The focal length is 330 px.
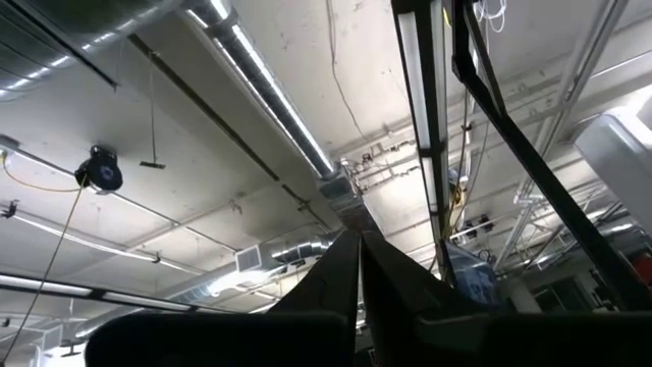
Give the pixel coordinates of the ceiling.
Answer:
(403, 212)

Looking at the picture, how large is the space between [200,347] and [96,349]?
0.037 feet

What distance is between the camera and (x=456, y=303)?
0.062 meters

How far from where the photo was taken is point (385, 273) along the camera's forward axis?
0.246 ft

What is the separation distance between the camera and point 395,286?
2.68 inches

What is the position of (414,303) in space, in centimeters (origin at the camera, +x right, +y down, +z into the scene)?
(1.6, 2.2, 6.1)

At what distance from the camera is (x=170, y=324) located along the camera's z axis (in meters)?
0.035

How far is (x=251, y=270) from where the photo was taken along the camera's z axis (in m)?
3.510

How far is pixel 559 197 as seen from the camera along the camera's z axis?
717 mm

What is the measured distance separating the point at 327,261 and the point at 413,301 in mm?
24

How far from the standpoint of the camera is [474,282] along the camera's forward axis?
3.950ft

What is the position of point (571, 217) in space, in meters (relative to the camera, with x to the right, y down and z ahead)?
(0.517, 0.066, 0.698)

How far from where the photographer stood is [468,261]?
1249mm
